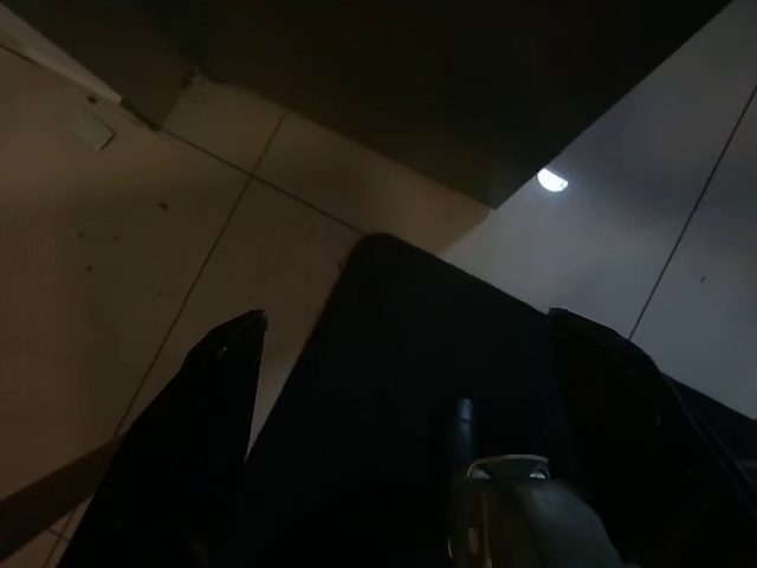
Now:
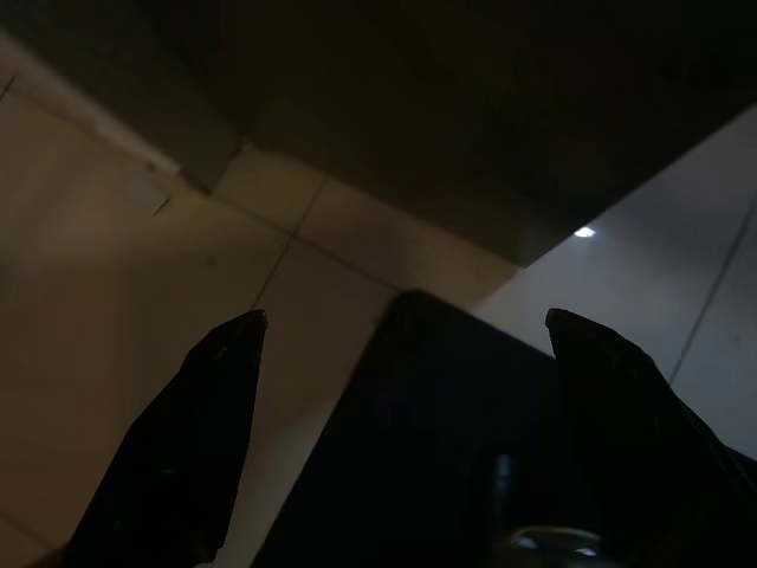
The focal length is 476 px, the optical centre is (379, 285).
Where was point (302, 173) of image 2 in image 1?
[260, 107]
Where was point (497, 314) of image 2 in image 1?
[466, 257]
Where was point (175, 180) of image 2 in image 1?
[120, 114]
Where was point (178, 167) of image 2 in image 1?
[119, 97]
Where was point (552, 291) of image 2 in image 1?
[525, 235]
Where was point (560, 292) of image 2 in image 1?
[533, 237]
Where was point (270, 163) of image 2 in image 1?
[224, 96]
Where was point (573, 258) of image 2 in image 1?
[543, 204]
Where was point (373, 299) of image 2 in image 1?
[337, 243]
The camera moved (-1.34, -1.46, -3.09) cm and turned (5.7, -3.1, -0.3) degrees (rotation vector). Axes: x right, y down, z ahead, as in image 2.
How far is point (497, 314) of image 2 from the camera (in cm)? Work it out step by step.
Same point in image 1: (466, 257)
Lens distortion: small
Corrected for the turn = (466, 257) rotated by (-5.7, 3.1, 0.3) degrees = (493, 305)
Parallax in y = 305 − 314 = -9 px, too small to triangulate
Estimated depth ≈ 70.8 cm
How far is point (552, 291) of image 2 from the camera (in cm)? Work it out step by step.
Same point in image 1: (525, 235)
Lens distortion: small
Corrected for the turn = (525, 235) rotated by (-5.7, 3.1, 0.3) degrees = (553, 283)
Parallax in y = 283 − 291 = -8 px, too small to triangulate
Estimated depth ≈ 70.4 cm
